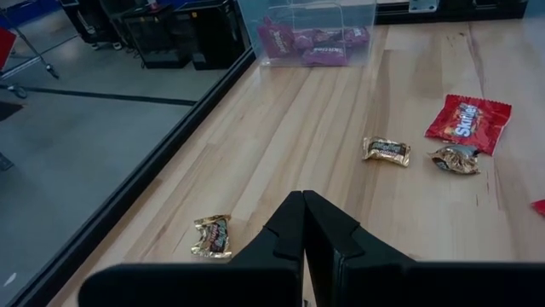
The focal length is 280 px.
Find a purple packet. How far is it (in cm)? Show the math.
Location: (320, 55)
Endpoints: (302, 56), (348, 56)
Size in pixels = 348 - 302 = 46 px
True size: about 8.1 cm
Distance = focal length * true size / size in pixels = 280 * 8.1 / 46 = 49.3 cm
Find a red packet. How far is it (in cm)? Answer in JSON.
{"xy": [472, 119], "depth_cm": 32.1}
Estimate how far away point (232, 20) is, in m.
2.281
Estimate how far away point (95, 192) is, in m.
1.667
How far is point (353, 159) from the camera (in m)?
0.326
